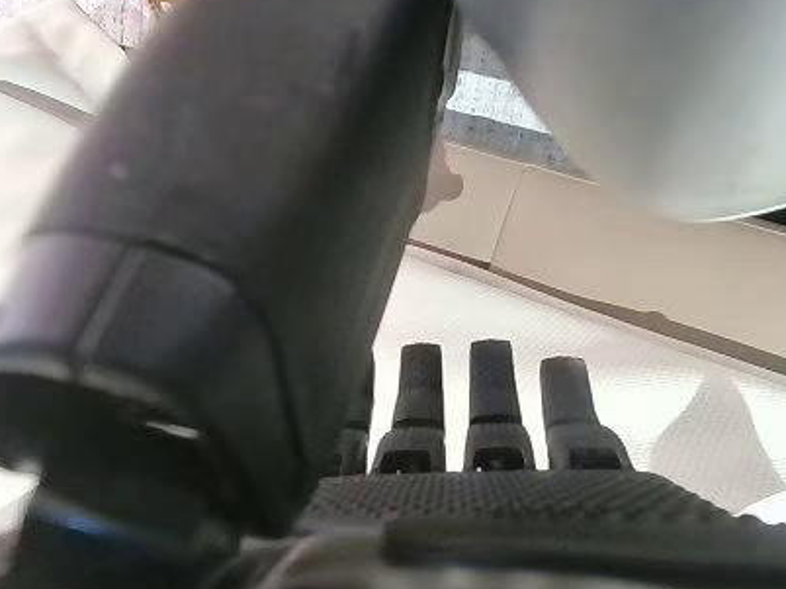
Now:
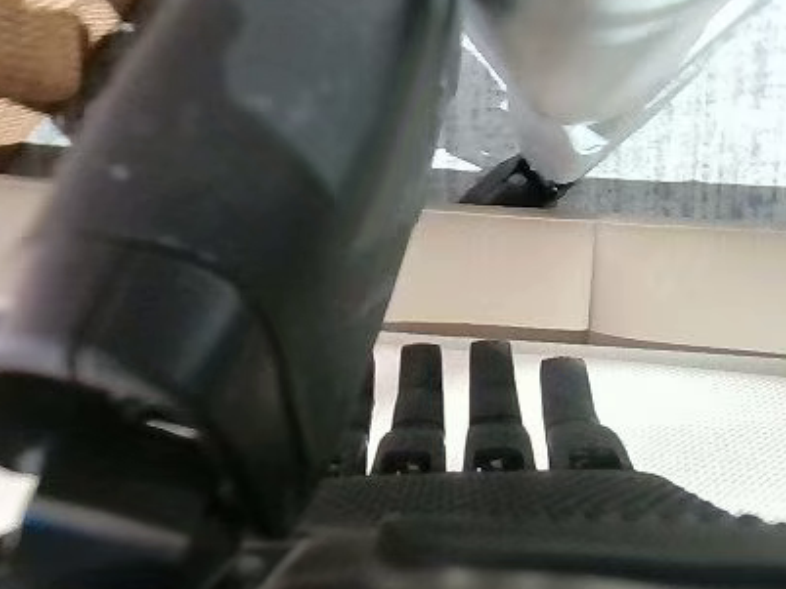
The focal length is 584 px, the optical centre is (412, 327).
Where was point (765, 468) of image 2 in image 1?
out of view
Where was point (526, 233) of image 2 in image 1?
[775, 244]
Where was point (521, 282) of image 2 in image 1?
[751, 295]
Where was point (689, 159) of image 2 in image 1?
out of view
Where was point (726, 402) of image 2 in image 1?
out of view
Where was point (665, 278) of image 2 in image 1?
out of view
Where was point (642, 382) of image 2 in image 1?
out of view
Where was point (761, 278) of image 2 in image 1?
out of view
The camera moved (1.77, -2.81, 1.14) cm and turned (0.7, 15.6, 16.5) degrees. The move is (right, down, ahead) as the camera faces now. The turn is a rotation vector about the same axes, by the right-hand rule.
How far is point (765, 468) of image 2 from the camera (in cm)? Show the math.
Match in image 1: out of view, so can't triangulate
Depth by eye ≈ 26.7 cm
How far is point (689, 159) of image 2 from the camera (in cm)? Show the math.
Match in image 1: out of view, so can't triangulate
Depth by eye ≈ 54.2 cm
